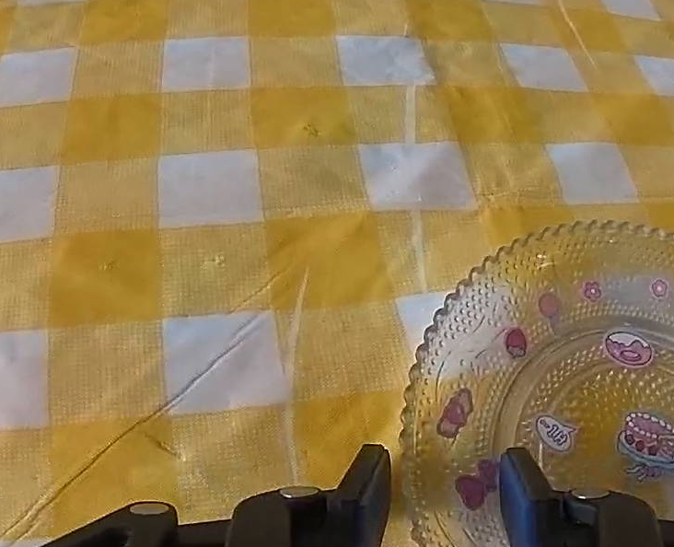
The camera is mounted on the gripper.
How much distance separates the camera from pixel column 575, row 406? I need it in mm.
168 mm
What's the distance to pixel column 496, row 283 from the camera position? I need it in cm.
17.2 cm
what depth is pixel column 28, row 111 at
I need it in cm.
20.6 cm
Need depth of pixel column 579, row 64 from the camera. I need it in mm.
253 mm
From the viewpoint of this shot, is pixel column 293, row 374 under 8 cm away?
No
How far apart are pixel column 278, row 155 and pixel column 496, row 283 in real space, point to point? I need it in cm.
7.9 cm
